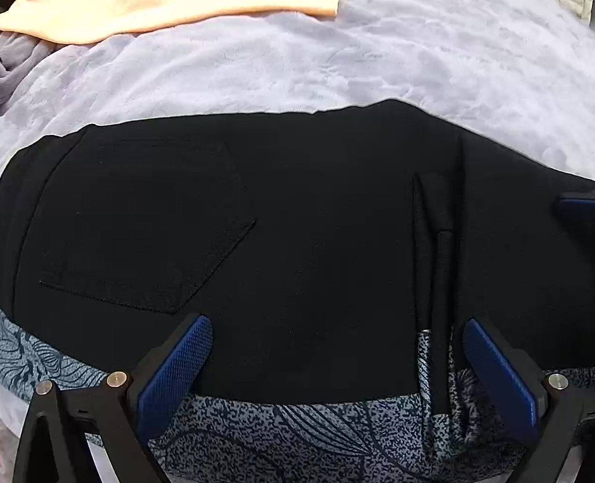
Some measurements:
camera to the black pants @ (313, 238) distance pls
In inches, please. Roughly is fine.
It's roughly 5 in from the lens.
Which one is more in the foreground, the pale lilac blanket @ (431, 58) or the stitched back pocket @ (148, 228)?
The stitched back pocket is the nearer one.
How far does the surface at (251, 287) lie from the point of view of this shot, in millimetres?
It's about 124 mm away.
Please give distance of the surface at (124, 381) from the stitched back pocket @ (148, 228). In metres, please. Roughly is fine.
roughly 0.08 m
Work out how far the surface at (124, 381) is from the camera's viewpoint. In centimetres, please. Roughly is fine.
Its depth is about 7 cm.
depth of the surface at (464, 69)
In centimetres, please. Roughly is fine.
Maybe 23 cm.
